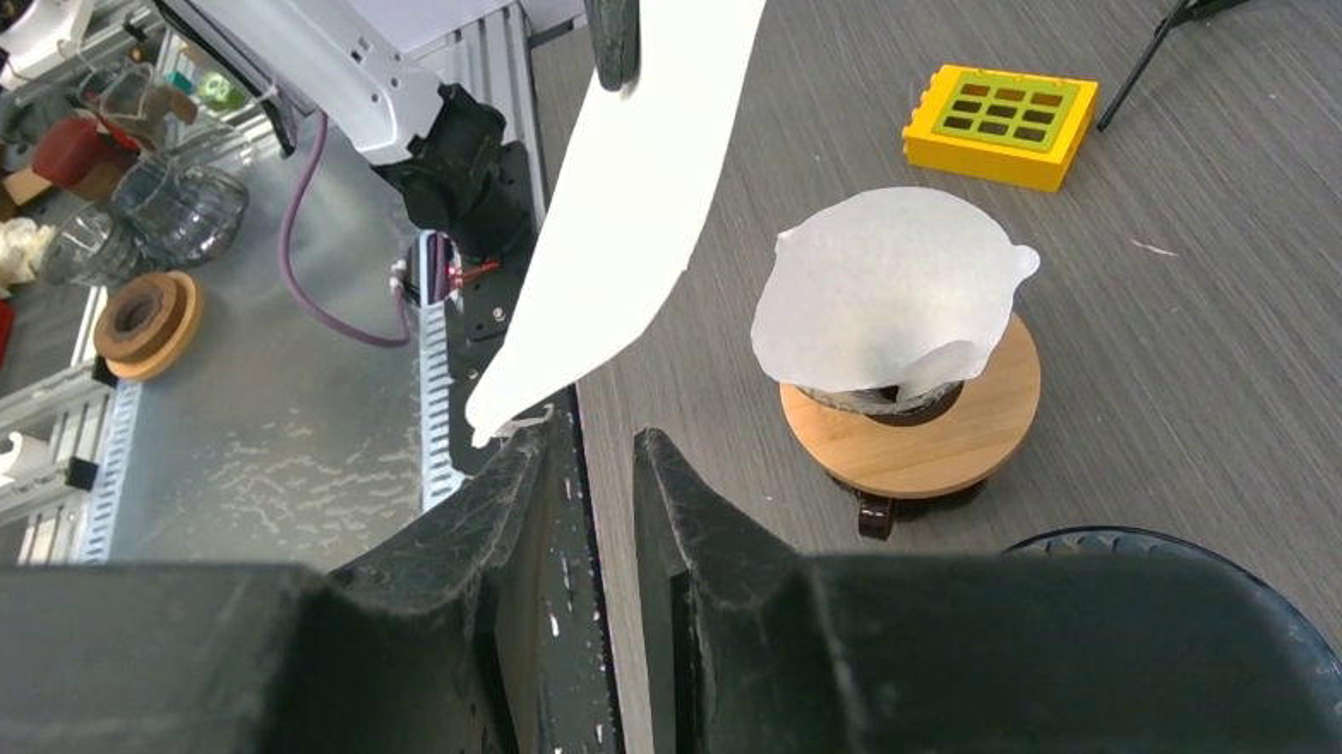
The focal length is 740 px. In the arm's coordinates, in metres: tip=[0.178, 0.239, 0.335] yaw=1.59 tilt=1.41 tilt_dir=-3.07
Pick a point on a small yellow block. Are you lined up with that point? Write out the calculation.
Small yellow block: pixel (996, 129)
Where the gripper would land if lowered straight down: (802, 657)
Offset right in the image ≈ 0.171 m
Offset up in the image ≈ 0.299 m
Image right, in the arm's axes = (cos(yaw), sin(yaw)) = (cos(1.59), sin(1.59)) = (-0.019, 1.000)
Image up, in the arm's axes = (-sin(yaw), cos(yaw)) = (-1.000, -0.019)
Move = offset right × image right + offset up × image up = 0.171 × (-0.019, 1.000) + 0.299 × (-1.000, -0.019) = (-0.302, 0.165) m
Target = tip + move = (0.178, 0.239) + (-0.302, 0.165) = (-0.124, 0.404) m
Length of the move = √((-0.302)² + 0.165²) = 0.344 m
Lined up (within 0.02 m)? 0.344 ≥ 0.02, so no
